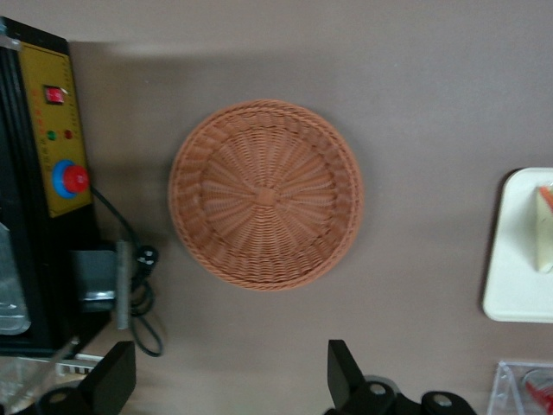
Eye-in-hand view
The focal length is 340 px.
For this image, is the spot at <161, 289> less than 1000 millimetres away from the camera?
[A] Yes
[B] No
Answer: A
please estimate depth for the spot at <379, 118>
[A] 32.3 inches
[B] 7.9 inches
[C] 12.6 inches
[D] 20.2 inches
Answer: D
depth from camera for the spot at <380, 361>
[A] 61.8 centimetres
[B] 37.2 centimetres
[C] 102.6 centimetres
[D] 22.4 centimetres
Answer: A
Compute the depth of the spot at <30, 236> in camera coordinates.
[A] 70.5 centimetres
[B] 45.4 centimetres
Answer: B
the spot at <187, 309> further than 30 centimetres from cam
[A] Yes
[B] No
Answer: A
